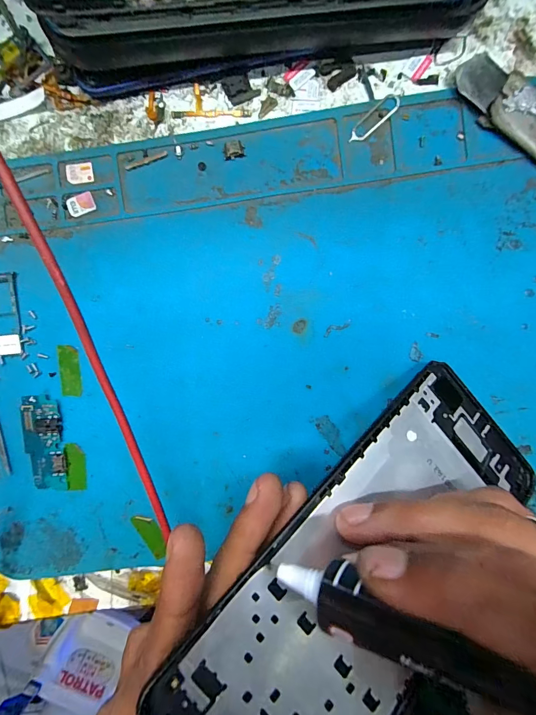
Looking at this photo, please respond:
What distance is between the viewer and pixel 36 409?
6.24 inches

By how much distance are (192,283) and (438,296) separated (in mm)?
115

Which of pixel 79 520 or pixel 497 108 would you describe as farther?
pixel 79 520

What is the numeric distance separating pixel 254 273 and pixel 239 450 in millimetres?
84

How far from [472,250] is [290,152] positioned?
3.68 inches

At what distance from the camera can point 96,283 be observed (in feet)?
0.525

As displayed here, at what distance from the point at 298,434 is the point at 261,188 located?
115mm

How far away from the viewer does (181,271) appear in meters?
0.161

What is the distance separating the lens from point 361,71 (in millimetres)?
150

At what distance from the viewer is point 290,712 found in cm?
10.4

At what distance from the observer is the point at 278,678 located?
10.5cm

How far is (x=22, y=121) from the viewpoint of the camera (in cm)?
15.7

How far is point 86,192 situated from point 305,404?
141 mm

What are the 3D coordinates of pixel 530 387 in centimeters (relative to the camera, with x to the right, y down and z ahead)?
(12.0, 1.4, 15.5)

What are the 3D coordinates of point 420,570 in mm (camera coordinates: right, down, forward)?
(36, 50, 79)

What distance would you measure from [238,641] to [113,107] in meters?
0.218

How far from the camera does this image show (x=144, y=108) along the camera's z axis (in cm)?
15.5

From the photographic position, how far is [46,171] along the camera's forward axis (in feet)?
0.513

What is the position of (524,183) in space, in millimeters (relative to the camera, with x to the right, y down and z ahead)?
(114, -78, 151)
